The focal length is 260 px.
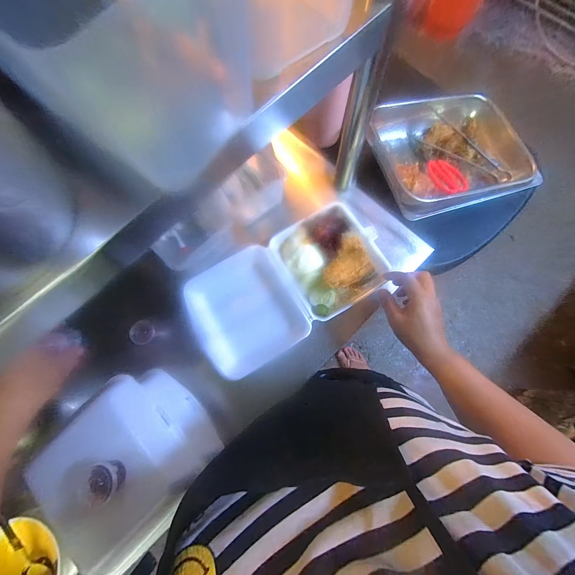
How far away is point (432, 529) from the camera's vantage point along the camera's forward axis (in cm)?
16.3

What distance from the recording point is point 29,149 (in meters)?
0.185

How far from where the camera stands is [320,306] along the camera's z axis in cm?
45.3

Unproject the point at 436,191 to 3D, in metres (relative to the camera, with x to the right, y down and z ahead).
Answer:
(0.326, -0.209, 0.574)

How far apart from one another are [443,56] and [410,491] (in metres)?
2.386

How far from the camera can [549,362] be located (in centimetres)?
118.1

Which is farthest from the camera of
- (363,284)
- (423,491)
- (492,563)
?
(363,284)

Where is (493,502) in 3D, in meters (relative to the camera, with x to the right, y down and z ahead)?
(0.135, 0.142, 0.173)

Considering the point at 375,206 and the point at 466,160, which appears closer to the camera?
the point at 375,206

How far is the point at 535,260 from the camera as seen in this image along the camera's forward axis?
127.2cm

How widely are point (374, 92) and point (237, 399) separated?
0.557m

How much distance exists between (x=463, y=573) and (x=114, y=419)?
353 millimetres

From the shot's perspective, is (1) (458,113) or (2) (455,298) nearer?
(1) (458,113)

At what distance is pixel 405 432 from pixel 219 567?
17.1 cm

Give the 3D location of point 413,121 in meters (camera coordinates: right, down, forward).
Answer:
(0.303, -0.398, 0.633)

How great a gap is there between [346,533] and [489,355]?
1.327 meters

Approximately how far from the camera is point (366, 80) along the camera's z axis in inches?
13.18

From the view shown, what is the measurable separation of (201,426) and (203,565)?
206mm

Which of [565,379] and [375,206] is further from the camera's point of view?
[565,379]

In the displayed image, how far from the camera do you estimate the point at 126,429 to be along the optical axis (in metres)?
0.317

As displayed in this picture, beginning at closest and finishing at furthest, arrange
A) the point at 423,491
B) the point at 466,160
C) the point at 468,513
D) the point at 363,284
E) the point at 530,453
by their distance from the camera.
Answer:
the point at 468,513 → the point at 423,491 → the point at 530,453 → the point at 363,284 → the point at 466,160

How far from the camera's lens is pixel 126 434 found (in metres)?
0.314

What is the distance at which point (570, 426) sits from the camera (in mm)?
844
